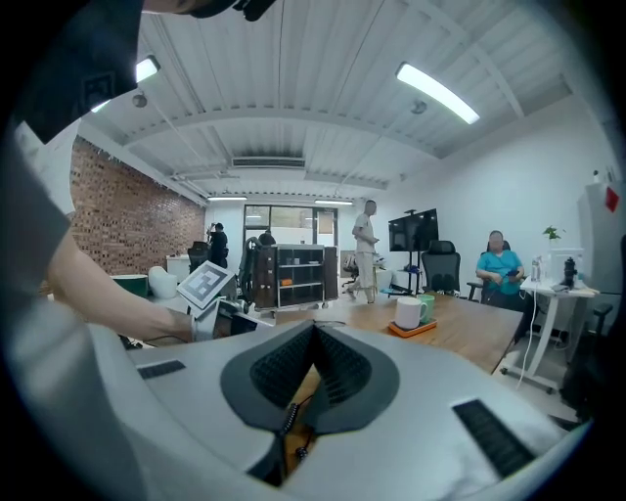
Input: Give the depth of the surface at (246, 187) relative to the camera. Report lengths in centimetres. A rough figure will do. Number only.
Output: 379
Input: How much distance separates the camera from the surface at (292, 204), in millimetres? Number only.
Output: 4206
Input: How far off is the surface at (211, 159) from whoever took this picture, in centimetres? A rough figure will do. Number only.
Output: 241
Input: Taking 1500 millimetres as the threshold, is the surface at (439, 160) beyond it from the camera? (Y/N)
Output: Y
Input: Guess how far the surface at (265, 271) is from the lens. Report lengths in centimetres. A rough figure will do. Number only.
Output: 190
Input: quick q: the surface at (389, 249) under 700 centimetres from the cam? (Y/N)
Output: Y
